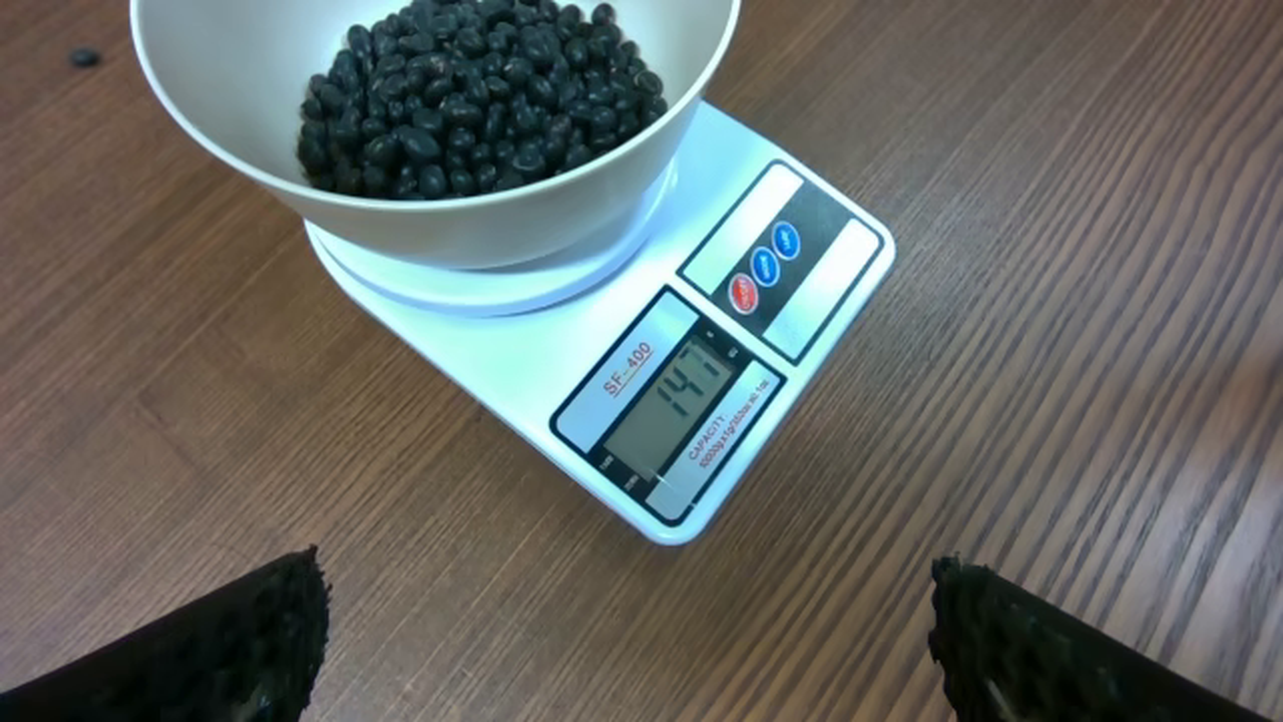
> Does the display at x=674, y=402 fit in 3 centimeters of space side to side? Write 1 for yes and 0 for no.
1
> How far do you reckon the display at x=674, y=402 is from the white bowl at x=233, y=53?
18.2 centimeters.
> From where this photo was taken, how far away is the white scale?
23.0 centimeters.
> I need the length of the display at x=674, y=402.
5.0 centimeters.
